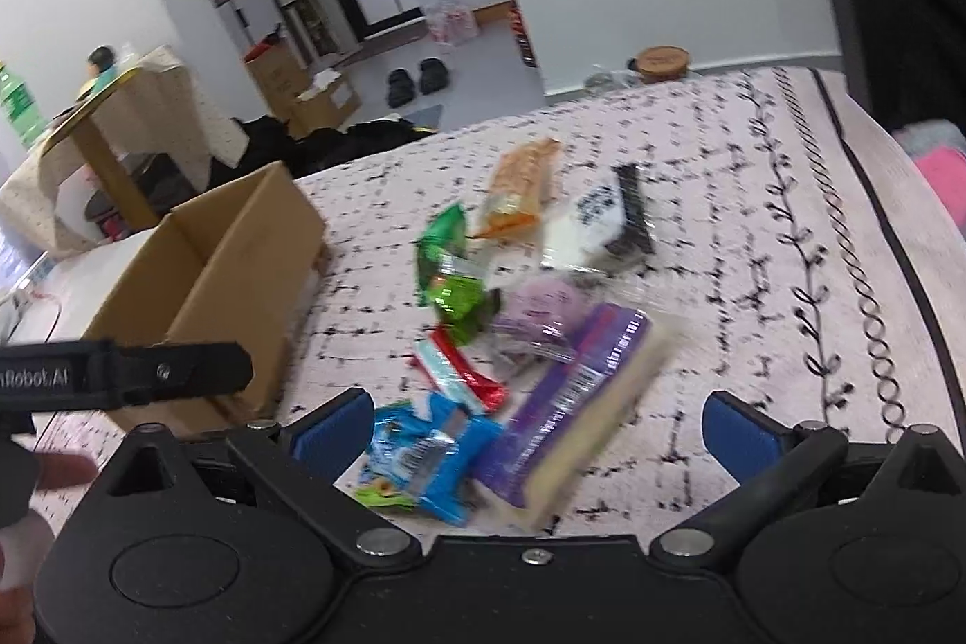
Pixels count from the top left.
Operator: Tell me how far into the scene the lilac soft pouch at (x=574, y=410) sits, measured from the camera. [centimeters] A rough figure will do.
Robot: The camera is 21 centimeters from the lilac soft pouch at (x=574, y=410).
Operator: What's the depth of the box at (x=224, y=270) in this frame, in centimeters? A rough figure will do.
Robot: I'd say 28 centimeters.
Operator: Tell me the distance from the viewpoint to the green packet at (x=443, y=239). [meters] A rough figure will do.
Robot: Looks like 0.30 meters.
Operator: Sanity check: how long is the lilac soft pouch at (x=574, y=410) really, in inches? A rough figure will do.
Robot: It comes to about 4 inches.
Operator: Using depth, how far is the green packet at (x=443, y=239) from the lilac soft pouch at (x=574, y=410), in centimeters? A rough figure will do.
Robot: They're about 14 centimeters apart.
